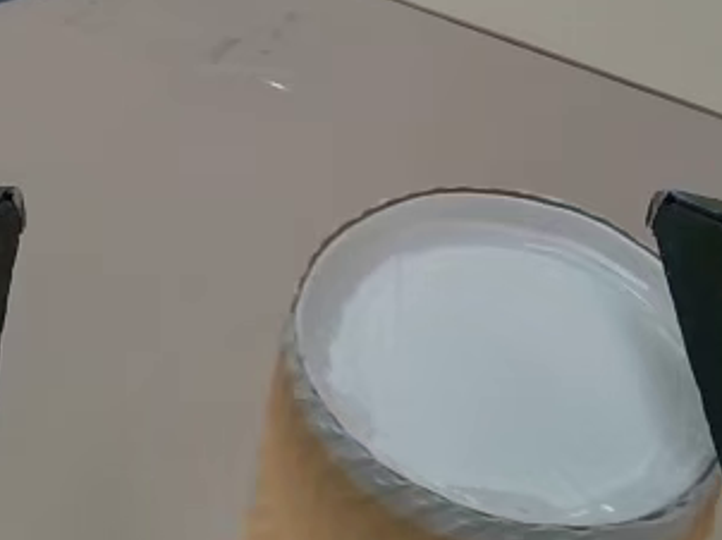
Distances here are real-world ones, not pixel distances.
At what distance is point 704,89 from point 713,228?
8.99 inches

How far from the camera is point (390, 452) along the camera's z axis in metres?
0.10

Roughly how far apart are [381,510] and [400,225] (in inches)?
1.36

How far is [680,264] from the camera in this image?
10.7 centimetres

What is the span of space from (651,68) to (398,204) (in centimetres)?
22.3

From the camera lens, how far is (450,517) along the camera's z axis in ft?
0.32

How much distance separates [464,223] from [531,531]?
0.04 meters

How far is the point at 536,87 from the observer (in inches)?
11.92

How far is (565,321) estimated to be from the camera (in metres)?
0.11

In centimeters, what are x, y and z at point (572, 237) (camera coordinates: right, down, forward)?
(2.5, -0.4, 11.8)

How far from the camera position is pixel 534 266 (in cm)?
11.4

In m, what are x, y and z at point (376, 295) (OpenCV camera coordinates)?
(0.002, 0.003, 0.113)

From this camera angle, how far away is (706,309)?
100 mm

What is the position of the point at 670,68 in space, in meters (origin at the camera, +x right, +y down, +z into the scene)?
(0.101, -0.067, 0.316)

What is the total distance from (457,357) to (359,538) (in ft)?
0.07

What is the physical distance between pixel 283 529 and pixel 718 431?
52 millimetres

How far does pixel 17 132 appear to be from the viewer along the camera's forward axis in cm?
26.2

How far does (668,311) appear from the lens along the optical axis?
0.11 m
